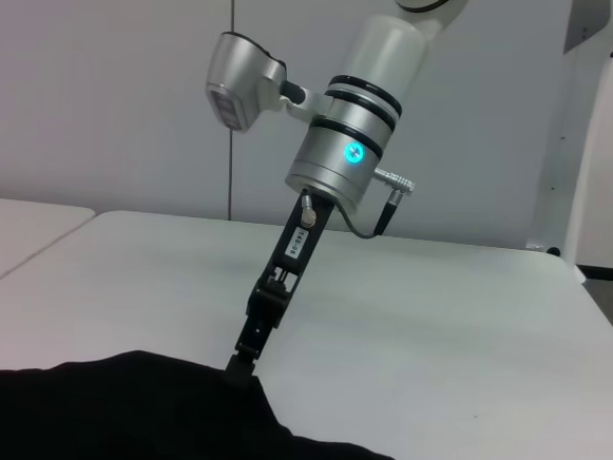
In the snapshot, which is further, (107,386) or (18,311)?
(18,311)

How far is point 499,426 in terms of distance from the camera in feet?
1.44

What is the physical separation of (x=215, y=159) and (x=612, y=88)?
6.742 ft

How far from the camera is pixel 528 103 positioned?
76.6 cm

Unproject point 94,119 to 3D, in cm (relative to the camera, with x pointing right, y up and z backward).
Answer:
(-26.9, 14.0, -81.9)

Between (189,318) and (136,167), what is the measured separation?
1.100ft

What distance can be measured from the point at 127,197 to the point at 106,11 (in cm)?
23.1

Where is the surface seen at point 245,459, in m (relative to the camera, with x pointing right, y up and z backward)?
(-0.035, -0.131, -0.365)

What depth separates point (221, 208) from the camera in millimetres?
842

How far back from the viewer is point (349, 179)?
0.41 metres

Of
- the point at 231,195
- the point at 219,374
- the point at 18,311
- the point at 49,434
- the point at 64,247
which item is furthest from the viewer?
the point at 231,195

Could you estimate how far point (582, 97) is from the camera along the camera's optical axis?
188.0 centimetres

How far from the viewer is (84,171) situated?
0.84 m

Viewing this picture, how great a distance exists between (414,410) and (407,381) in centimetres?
3.8

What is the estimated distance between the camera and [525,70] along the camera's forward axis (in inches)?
29.74

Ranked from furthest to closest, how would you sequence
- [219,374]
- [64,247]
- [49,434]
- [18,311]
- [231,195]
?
[231,195], [64,247], [18,311], [219,374], [49,434]

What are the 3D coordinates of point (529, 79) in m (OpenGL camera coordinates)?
(0.259, 0.175, -0.758)

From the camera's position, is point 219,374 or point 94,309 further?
point 94,309

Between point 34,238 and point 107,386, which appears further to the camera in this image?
point 34,238

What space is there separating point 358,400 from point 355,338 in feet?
0.31

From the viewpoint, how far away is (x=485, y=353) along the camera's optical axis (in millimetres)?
537

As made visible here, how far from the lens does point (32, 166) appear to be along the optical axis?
84.4 cm

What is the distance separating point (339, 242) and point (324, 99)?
0.37m
